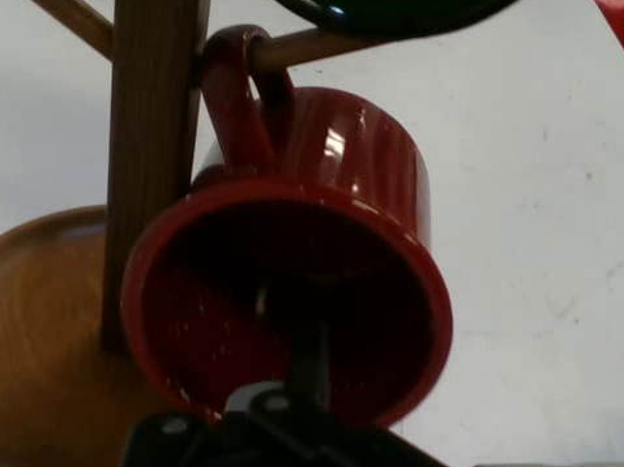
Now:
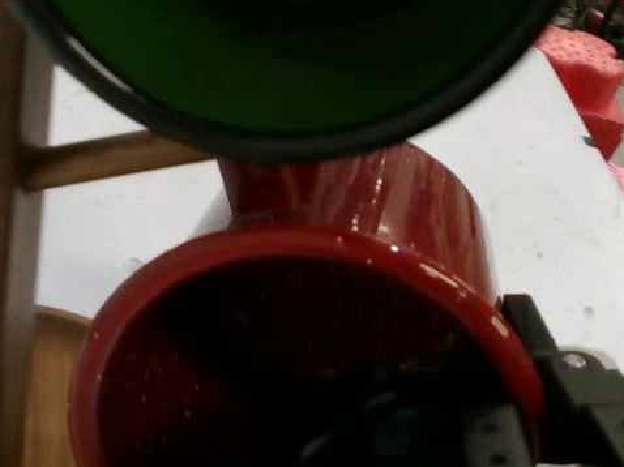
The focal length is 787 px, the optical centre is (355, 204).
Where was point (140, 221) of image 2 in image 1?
hidden
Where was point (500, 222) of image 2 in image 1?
[552, 148]
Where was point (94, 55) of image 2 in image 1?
out of view
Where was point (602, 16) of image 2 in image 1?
out of view
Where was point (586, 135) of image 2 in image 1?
out of view
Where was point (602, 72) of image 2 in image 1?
out of view
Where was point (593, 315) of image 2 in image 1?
out of view
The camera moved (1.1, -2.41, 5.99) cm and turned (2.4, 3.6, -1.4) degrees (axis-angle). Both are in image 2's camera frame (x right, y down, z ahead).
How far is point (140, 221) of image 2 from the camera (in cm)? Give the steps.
Match in image 1: hidden, so can't triangulate
Depth by eye ~ 40.4 cm
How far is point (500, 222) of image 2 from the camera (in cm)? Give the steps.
Match in image 1: (552, 148)
Lens distortion: small
With the camera's turn undone = (552, 148) rotated by (-2.4, -3.6, 1.4) degrees = (501, 186)
Disparity in y = 186 - 222 = -36 px
Pixels from centre = 186 - 204 = -18 px
Depth = (focal length * move down - pixels from centre * move ahead) / disparity = (787 * (-2.41) - (-18) * 5.99) / (-36) = (-1896.67 - (-107.82)) / (-36) = -1788.85 / (-36) = 49.7 cm
